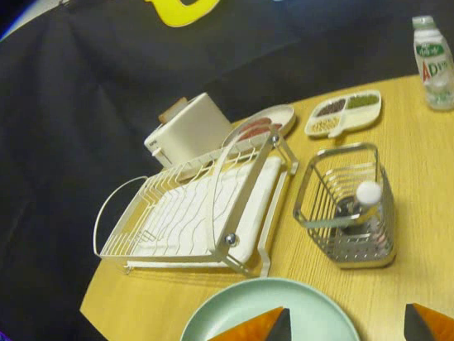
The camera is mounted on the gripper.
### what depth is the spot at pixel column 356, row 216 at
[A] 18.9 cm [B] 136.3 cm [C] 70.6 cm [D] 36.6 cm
[A]

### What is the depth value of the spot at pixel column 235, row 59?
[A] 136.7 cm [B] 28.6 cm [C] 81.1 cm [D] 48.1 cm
[C]

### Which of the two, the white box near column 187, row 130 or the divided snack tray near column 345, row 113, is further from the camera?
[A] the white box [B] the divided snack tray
[A]

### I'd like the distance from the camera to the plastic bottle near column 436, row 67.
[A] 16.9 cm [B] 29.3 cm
[B]

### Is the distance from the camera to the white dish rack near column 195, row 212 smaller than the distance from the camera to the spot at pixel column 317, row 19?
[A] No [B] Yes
[B]

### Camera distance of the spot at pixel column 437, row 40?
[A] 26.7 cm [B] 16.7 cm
[A]

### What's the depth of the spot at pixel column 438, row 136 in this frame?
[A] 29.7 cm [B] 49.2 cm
[A]

